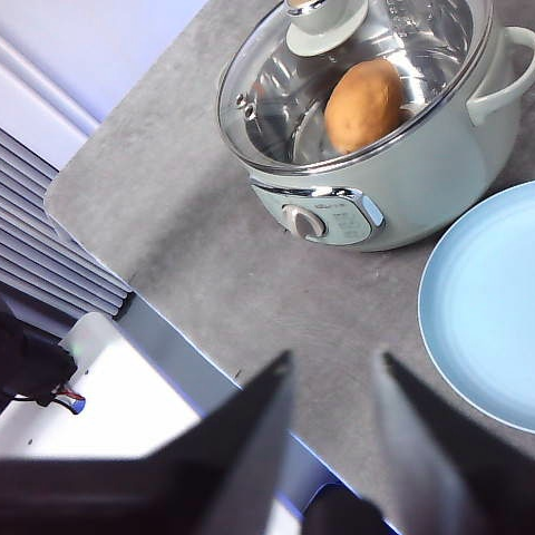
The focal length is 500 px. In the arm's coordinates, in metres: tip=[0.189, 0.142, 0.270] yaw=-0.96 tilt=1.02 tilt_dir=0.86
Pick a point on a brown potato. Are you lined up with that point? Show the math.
Brown potato: at (362, 114)
Spot straight below the gripper: (480, 513)
Offset right in the picture: about -0.036 m
Offset up in the picture: about 0.291 m
Picture right, in the arm's axes = (cos(yaw), sin(yaw)) = (cos(-0.96), sin(-0.96)) = (0.574, -0.819)
Picture up, in the arm's axes = (-sin(yaw), cos(yaw)) = (0.819, 0.574)
Move = offset right * picture right + offset up * picture up = -0.036 * (0.574, -0.819) + 0.291 * (0.819, 0.574) = (0.218, 0.197) m
New position = tip + move = (0.189, 0.142) + (0.218, 0.197) = (0.407, 0.339) m
Length of the move = sqrt(0.218^2 + 0.197^2) = 0.294 m
Lined up (within 0.02 m)? 0.294 >= 0.02, so no
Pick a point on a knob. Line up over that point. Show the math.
Knob: at (302, 223)
Spot straight below the gripper: (480, 513)
Offset right in the picture: about -0.094 m
Offset up in the picture: about 0.202 m
Picture right, in the arm's axes = (cos(yaw), sin(yaw)) = (cos(-0.96), sin(-0.96)) = (0.574, -0.819)
Picture up, in the arm's axes = (-sin(yaw), cos(yaw)) = (0.819, 0.574)
Move = offset right * picture right + offset up * picture up = -0.094 * (0.574, -0.819) + 0.202 * (0.819, 0.574) = (0.111, 0.193) m
New position = tip + move = (0.189, 0.142) + (0.111, 0.193) = (0.300, 0.335) m
Length of the move = sqrt(0.111^2 + 0.193^2) = 0.223 m
Lined up to begin with (within 0.02 m)? 0.223 >= 0.02, so no
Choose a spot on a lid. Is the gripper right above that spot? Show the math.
Lid: at (275, 89)
Spot straight below the gripper: (480, 513)
Offset right in the picture: about -0.124 m
Offset up in the picture: about 0.367 m
Picture right, in the arm's axes = (cos(yaw), sin(yaw)) = (cos(-0.96), sin(-0.96)) = (0.574, -0.819)
Picture up, in the arm's axes = (-sin(yaw), cos(yaw)) = (0.819, 0.574)
Move = offset right * picture right + offset up * picture up = -0.124 * (0.574, -0.819) + 0.367 * (0.819, 0.574) = (0.229, 0.312) m
New position = tip + move = (0.189, 0.142) + (0.229, 0.312) = (0.418, 0.454) m
Length of the move = sqrt(0.229^2 + 0.312^2) = 0.387 m
Lined up (within 0.02 m)? 0.387 >= 0.02, so no
